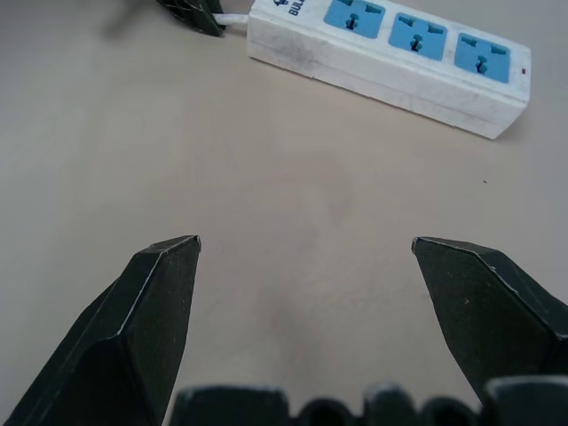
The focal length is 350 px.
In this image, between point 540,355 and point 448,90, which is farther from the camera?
point 448,90

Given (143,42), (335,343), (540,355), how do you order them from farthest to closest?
(143,42) > (335,343) > (540,355)

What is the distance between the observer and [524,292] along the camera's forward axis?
64 millimetres

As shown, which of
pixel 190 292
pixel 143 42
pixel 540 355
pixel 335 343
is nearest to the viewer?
pixel 540 355

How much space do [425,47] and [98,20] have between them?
215 mm

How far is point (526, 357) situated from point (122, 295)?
7.3cm

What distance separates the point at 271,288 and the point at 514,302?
0.401 ft

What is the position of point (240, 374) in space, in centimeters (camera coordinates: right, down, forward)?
(-1.7, 7.2, 15.5)

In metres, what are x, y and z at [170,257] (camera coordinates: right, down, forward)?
(-0.024, 0.010, 0.079)

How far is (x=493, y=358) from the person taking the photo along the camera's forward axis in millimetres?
69

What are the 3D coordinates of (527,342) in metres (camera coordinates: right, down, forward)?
(0.044, 0.023, 0.061)

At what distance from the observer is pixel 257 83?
23.5 centimetres

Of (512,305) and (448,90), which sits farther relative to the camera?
(448,90)

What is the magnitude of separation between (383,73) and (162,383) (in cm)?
21.2

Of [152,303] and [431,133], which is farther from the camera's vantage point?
[431,133]

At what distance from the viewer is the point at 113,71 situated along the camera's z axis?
21.8 cm

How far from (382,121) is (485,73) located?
68mm

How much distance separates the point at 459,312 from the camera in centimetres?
7.9

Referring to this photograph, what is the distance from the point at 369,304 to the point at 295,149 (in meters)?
0.10

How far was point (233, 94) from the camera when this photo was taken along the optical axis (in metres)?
0.23

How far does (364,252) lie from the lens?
0.19 metres

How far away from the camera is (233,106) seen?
22.3 cm

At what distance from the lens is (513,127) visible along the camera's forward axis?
0.26 m
